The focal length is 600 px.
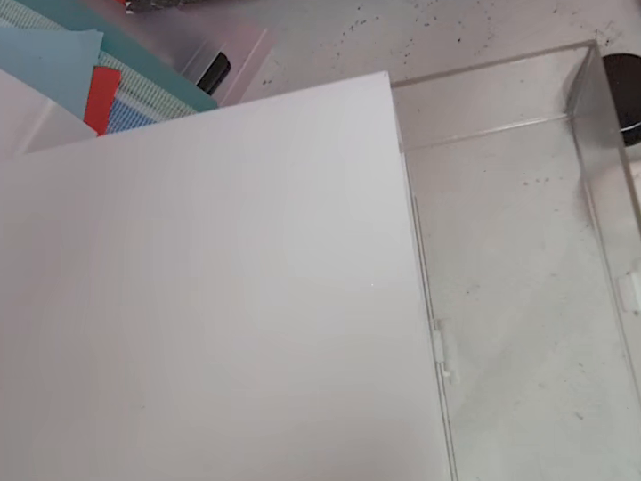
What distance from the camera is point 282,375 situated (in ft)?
0.594

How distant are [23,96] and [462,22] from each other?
0.829 ft

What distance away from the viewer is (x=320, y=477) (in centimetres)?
16.9

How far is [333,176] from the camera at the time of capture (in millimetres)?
197

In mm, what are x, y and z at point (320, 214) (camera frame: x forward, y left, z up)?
(194, -1, 8)

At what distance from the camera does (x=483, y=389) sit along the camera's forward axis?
0.301 m

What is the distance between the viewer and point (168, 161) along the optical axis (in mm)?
214

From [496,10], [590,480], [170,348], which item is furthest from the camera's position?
[496,10]

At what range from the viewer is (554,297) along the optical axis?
12.09 inches

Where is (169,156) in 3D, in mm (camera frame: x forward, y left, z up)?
(215, 52, 27)

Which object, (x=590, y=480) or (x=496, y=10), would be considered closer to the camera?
(x=590, y=480)

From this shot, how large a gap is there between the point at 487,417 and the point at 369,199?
158 millimetres

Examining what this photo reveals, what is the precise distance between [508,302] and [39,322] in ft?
0.728

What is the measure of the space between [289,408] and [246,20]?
10.68 inches

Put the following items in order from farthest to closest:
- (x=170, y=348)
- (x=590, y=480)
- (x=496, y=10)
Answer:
(x=496, y=10), (x=590, y=480), (x=170, y=348)

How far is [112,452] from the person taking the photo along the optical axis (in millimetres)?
187

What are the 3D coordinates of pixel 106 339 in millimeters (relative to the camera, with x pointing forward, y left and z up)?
(199, 70, -31)

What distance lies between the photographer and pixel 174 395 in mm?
188

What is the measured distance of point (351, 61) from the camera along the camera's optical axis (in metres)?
0.378

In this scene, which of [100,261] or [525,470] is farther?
[525,470]

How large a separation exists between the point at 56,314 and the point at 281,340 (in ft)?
0.264

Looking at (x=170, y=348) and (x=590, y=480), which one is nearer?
(x=170, y=348)

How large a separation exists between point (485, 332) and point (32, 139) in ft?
0.825
